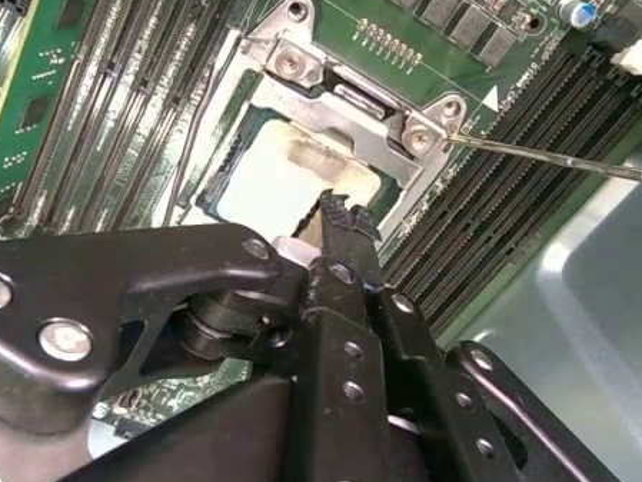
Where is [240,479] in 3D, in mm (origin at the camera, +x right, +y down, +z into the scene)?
(-10, 29, 66)

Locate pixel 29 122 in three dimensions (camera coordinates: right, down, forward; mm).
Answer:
(-80, -33, 154)

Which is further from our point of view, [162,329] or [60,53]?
[60,53]

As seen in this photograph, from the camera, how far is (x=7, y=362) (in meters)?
0.061

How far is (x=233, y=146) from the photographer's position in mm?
177

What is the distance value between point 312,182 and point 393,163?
2.6 centimetres

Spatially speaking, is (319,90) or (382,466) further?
(319,90)

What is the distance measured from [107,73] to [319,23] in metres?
0.063

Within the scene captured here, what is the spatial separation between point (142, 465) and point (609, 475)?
0.082 metres

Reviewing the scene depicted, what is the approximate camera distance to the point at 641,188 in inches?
7.54

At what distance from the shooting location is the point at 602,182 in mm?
199

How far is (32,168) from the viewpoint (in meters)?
0.174

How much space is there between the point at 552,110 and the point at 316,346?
132 mm

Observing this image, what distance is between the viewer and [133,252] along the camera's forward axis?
0.091m

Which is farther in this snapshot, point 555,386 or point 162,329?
point 555,386

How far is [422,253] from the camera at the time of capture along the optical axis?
20.8 cm

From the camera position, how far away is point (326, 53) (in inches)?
6.56

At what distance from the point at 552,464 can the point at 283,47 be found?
0.125 m

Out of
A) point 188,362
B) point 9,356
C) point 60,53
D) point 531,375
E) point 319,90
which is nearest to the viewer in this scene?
point 9,356

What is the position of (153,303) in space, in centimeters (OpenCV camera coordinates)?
(-2.7, 1.0, 9.0)

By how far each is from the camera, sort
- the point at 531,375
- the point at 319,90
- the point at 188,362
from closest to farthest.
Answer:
1. the point at 188,362
2. the point at 319,90
3. the point at 531,375

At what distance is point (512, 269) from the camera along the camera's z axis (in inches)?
8.44

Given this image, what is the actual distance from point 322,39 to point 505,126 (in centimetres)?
6.5
